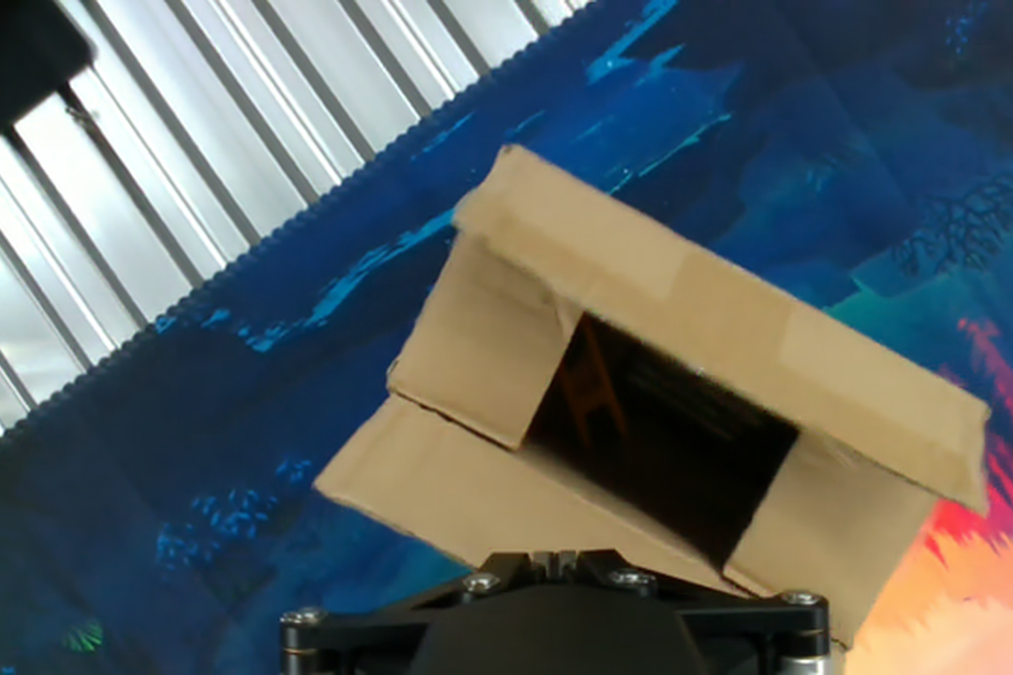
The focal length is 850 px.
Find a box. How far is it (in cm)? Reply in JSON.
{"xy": [638, 409], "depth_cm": 44.9}
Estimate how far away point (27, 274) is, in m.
0.478
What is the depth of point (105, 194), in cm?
47.6
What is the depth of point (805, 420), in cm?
28.8
